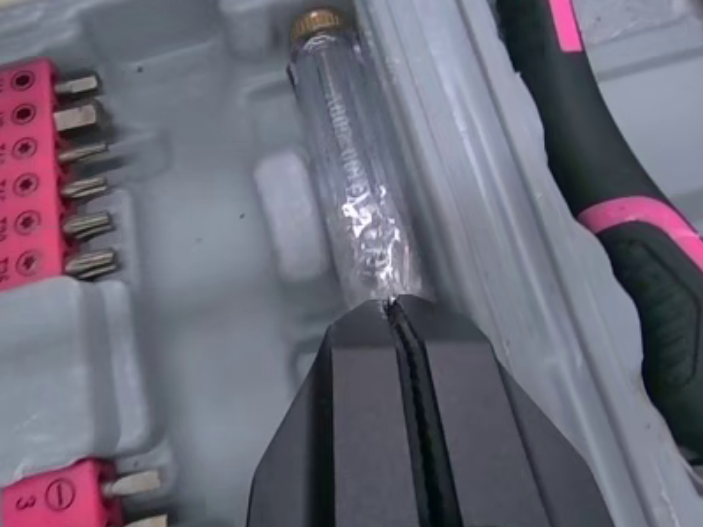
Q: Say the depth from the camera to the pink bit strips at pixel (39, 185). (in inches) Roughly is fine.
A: 5 in.
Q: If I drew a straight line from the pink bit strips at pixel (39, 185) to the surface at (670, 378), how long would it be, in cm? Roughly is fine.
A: 11 cm.
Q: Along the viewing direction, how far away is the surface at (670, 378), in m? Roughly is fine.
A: 0.10 m.
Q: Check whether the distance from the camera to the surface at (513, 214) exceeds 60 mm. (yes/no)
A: Yes.
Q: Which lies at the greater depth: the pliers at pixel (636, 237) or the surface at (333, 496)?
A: The pliers at pixel (636, 237).
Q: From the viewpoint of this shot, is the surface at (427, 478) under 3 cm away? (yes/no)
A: No.
